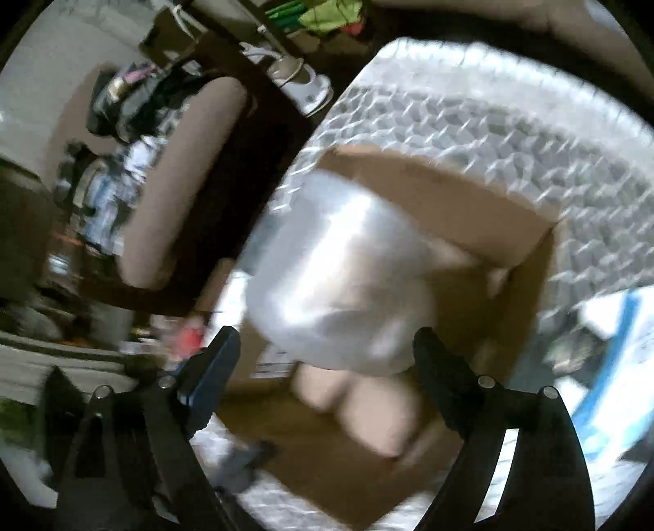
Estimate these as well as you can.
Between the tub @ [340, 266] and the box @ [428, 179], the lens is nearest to the tub.
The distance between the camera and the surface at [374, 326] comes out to 12cm.
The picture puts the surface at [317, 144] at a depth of 32cm.
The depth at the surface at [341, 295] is 11cm.
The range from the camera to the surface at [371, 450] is 19cm.
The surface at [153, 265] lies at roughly 61cm from the camera.
